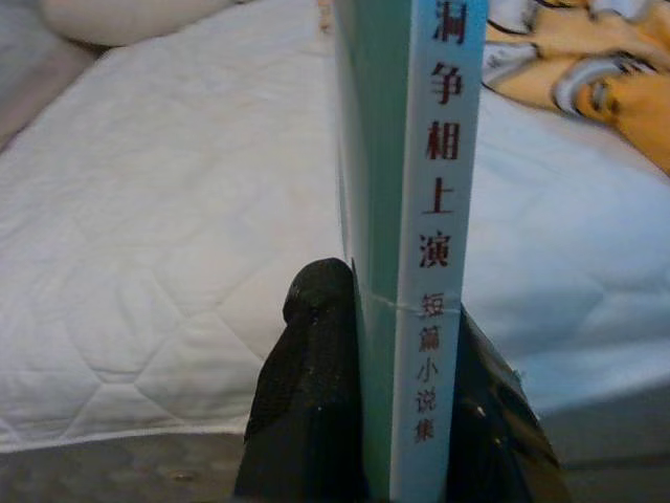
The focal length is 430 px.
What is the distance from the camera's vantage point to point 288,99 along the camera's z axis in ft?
2.164

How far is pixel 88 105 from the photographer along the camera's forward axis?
3.068 ft

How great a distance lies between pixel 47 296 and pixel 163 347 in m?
0.193

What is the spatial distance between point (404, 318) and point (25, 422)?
21.37 inches

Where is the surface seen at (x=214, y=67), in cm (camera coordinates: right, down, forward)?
(-25.8, -38.9, 86.8)

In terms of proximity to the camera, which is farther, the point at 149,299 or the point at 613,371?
the point at 149,299

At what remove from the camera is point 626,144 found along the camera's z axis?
1.208 ft

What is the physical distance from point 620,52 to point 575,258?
21.9 centimetres

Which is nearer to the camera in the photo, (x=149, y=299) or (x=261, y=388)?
(x=261, y=388)

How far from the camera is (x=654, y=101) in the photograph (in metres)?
0.354

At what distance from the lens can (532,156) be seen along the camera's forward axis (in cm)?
40.2

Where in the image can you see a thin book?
[419,210]

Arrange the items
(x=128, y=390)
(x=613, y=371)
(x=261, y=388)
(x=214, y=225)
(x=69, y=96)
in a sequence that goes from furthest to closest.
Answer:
1. (x=69, y=96)
2. (x=214, y=225)
3. (x=128, y=390)
4. (x=613, y=371)
5. (x=261, y=388)

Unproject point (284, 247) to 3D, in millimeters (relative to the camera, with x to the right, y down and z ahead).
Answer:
(-55, -8, 431)

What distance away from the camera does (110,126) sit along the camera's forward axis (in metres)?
0.819

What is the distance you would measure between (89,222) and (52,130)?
1.548 ft

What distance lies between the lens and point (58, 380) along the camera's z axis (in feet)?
1.421

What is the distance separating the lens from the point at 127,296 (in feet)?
1.486
